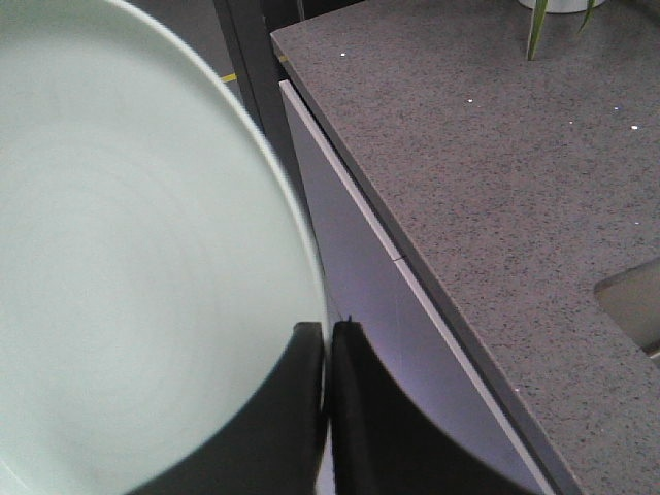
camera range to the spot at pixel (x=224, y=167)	143 mm
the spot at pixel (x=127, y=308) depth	159 mm
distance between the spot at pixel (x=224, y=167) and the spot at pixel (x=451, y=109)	566 mm
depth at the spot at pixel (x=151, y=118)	146 mm
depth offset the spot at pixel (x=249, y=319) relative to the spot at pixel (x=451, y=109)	-510 mm
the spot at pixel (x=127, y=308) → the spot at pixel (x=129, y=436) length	42 mm
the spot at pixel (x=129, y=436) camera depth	163 mm
